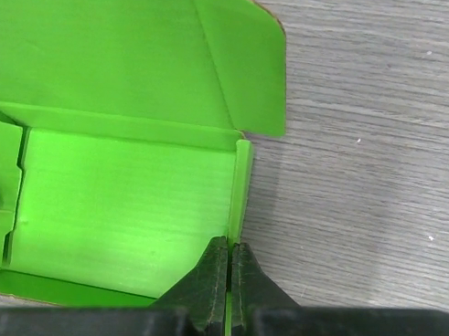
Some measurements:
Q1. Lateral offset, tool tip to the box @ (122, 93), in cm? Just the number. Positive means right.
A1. -3.8

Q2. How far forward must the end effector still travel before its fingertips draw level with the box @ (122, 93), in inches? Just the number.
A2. 1.2

